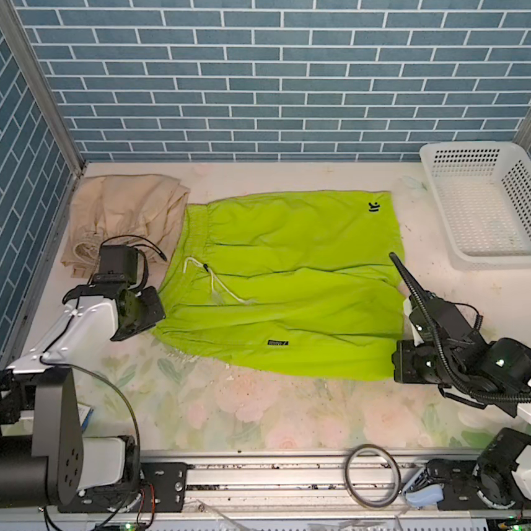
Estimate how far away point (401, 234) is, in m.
1.100
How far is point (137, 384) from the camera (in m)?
0.870
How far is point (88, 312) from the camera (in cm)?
58.9
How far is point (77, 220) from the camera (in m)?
1.086
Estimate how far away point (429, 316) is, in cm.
61.7
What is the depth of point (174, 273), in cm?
101.2
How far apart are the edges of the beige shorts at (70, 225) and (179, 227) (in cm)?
25.5
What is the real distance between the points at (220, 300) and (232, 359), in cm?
13.9
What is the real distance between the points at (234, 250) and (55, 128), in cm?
57.1
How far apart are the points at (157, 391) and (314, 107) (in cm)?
73.6
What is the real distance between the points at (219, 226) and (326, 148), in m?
0.390
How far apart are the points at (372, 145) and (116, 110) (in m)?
0.679
